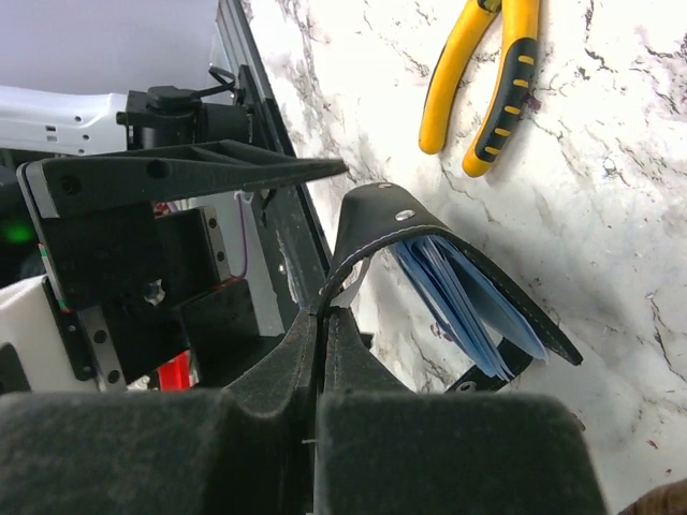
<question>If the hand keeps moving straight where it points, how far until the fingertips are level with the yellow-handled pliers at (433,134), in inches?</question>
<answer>Roughly 4.5 inches</answer>
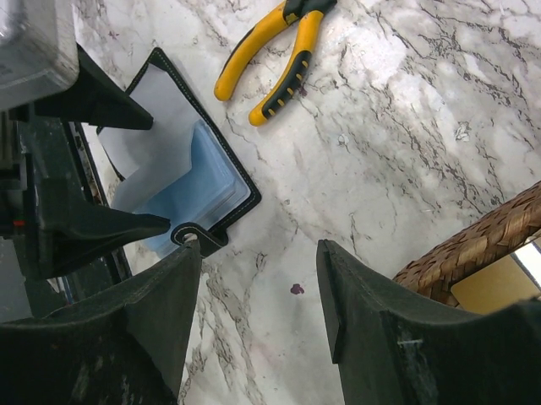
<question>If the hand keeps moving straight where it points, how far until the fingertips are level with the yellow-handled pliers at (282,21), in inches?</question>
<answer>Roughly 6.4 inches</answer>
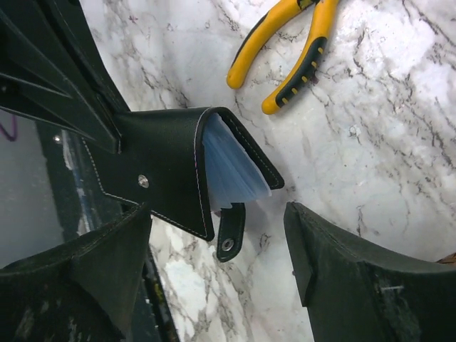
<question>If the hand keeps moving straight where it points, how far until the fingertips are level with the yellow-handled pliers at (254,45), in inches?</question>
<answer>Roughly 4.8 inches</answer>
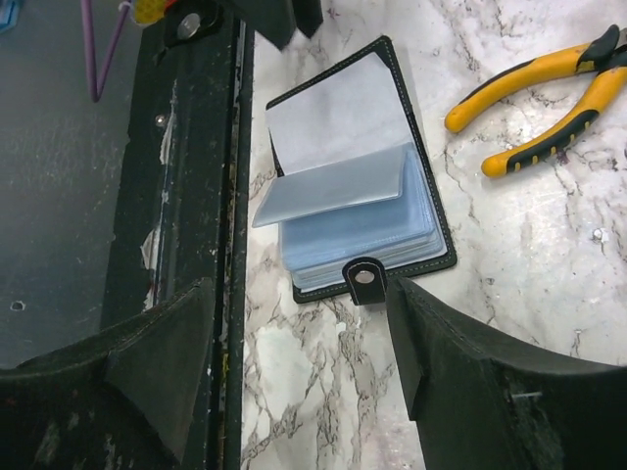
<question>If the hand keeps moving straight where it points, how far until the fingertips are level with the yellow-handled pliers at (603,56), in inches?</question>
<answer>Roughly 4.6 inches</answer>
